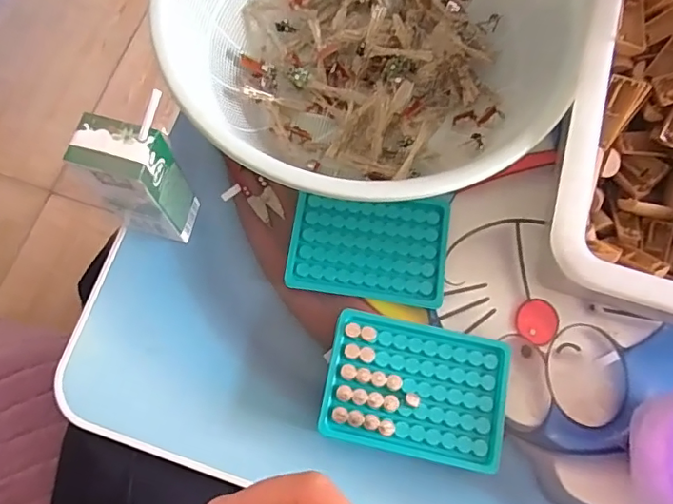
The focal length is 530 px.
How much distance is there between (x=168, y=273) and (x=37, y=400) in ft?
0.662

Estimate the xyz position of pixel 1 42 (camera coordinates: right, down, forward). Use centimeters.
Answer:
(-72.5, -45.4, 111.1)

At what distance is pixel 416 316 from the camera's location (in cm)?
44.6

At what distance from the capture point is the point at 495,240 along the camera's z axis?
18.51 inches

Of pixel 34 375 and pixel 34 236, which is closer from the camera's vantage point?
pixel 34 375

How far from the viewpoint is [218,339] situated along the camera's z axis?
0.428 meters

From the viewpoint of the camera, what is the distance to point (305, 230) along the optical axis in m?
0.454

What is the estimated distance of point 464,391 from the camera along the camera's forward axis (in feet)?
1.321

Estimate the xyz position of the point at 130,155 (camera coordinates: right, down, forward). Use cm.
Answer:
(-13.3, -6.2, 33.6)

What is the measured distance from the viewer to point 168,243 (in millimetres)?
451

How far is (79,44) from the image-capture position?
115.1cm

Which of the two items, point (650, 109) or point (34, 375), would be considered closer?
point (650, 109)

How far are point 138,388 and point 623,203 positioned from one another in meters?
0.395

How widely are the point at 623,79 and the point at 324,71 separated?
0.244 meters

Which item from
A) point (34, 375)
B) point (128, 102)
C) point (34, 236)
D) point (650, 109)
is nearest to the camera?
point (650, 109)

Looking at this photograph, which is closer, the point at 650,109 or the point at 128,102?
the point at 650,109

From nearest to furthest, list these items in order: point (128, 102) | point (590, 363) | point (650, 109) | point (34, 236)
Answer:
point (650, 109)
point (590, 363)
point (34, 236)
point (128, 102)

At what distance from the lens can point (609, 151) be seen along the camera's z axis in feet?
1.317

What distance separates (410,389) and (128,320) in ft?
0.754

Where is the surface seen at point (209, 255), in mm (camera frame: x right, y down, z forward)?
(-109, 3, 450)

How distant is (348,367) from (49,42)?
111.6 centimetres

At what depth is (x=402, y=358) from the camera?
1.336 ft

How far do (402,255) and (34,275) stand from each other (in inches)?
33.18
